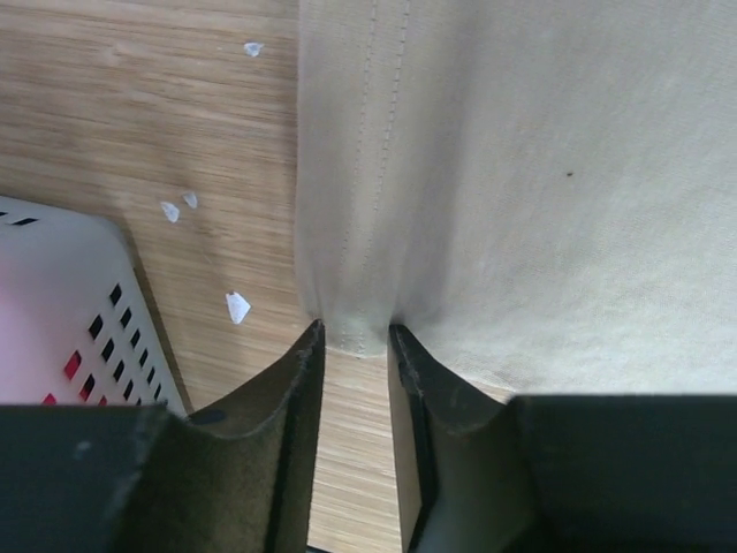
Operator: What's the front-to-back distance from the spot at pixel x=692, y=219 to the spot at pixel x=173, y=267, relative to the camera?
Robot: 5.6 centimetres
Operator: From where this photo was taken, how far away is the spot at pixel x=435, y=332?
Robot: 14.6 centimetres
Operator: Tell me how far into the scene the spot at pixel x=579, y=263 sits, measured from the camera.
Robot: 11.7 centimetres
